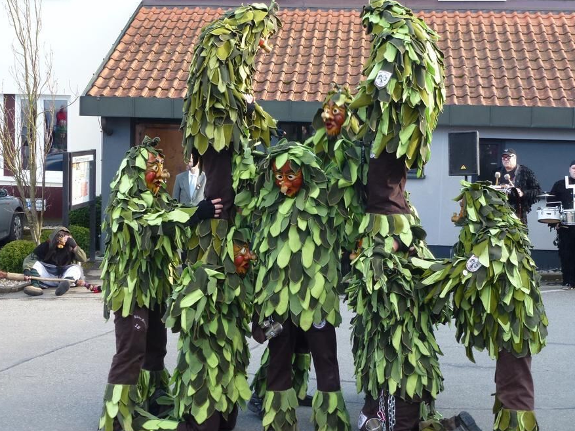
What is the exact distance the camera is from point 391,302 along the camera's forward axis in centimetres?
481

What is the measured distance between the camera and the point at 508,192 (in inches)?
425

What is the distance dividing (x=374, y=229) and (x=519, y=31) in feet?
31.8

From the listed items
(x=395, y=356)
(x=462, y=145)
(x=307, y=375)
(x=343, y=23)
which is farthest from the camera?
(x=343, y=23)

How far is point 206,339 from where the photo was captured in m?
5.21

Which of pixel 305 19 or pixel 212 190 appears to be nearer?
pixel 212 190

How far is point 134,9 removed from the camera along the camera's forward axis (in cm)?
1484

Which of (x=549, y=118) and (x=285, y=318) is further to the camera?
(x=549, y=118)

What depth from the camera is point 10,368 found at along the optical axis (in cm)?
720

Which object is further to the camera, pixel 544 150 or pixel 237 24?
pixel 544 150

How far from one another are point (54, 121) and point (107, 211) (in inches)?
394

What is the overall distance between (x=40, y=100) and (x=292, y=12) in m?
4.61

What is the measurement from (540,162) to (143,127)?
6.04 m

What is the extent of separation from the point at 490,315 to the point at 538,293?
32 centimetres

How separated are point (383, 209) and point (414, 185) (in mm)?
7727

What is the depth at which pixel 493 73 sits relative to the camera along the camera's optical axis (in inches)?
496

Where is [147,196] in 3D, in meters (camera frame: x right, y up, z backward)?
(-0.89, 0.12, -5.40)

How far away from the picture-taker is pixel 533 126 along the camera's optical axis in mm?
11864

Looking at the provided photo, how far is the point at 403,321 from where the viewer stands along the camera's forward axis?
487 centimetres

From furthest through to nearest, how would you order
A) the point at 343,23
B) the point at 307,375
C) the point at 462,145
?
the point at 343,23 → the point at 462,145 → the point at 307,375

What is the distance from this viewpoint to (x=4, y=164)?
14337 mm

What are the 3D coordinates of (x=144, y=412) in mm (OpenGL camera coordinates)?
(-915, -1261, -5422)

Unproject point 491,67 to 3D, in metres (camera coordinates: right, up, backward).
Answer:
(3.07, 2.22, -12.71)
